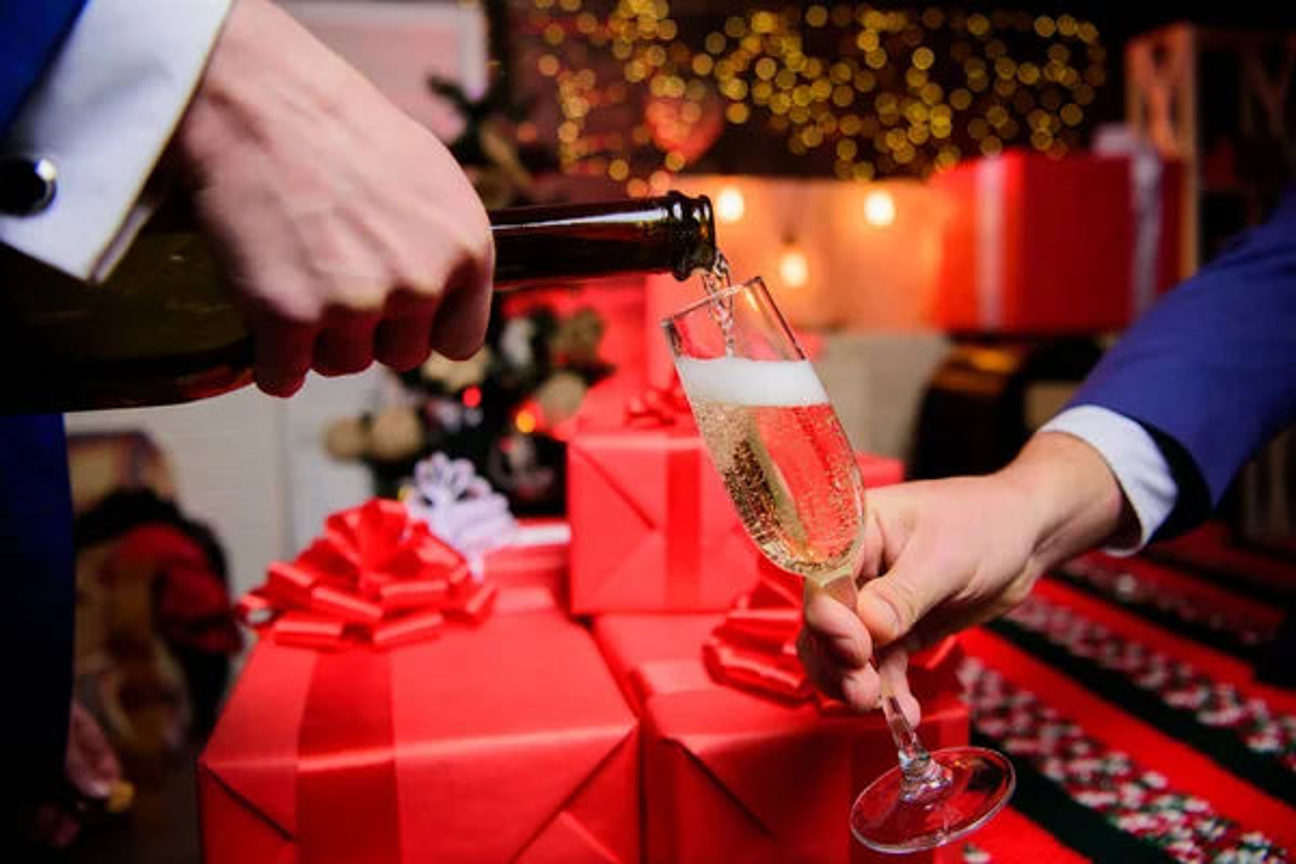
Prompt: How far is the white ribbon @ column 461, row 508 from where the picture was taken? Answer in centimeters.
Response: Roughly 85.6 centimeters.

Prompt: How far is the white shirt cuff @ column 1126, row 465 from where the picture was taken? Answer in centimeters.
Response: Roughly 69.2 centimeters.

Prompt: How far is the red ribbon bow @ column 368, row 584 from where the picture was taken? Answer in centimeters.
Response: Roughly 74.0 centimeters.

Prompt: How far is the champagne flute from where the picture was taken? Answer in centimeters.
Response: Roughly 58.3 centimeters.

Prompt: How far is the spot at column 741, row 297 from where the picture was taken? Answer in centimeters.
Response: Roughly 57.7 centimeters.

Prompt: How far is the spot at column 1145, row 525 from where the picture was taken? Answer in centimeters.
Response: Roughly 69.3 centimeters.

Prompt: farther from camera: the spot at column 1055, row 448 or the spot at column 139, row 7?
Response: The spot at column 1055, row 448.

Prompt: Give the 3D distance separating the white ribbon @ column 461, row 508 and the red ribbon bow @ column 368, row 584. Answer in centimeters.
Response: Roughly 12.5 centimeters.

